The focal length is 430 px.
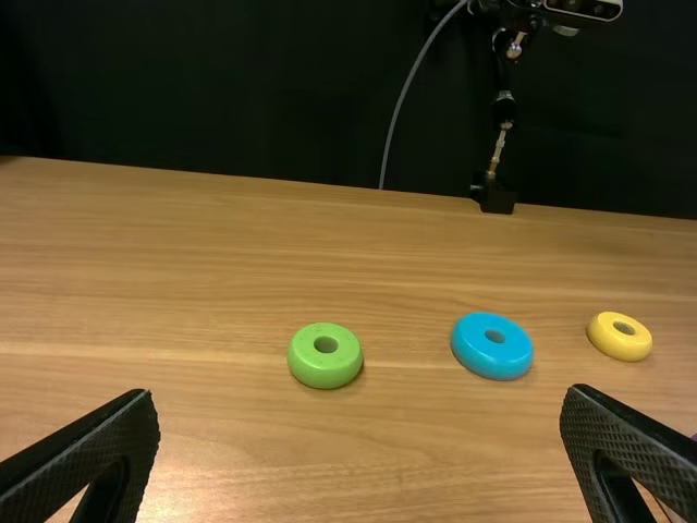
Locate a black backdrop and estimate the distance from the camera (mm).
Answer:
(241, 98), 645 mm

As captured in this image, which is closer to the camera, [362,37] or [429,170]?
[362,37]

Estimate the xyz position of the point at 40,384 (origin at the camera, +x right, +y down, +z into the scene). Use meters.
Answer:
(-0.191, 0.077, 0.258)

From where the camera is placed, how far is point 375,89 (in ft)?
2.13

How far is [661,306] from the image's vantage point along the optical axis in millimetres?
438

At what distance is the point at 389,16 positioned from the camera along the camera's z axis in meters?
0.60

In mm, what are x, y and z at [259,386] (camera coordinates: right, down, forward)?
(-61, 84, 280)

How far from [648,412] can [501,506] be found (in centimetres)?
15.5

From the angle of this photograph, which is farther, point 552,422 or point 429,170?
point 429,170

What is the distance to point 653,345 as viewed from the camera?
0.38 metres

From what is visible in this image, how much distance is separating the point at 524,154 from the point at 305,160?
37.2 centimetres

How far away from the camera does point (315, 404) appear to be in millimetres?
274

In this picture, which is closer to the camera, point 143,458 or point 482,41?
point 143,458

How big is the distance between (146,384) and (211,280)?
0.12 m

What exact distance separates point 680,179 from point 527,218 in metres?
0.39

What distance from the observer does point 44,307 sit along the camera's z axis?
316 mm

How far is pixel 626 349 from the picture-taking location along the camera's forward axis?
0.34 m

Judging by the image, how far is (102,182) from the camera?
0.52 metres
